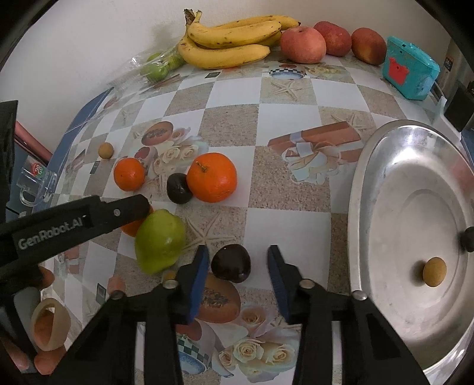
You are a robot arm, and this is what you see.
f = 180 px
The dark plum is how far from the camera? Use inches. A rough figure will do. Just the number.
4
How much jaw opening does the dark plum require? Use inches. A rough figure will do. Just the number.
1
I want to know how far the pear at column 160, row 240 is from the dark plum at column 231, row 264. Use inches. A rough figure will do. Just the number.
2
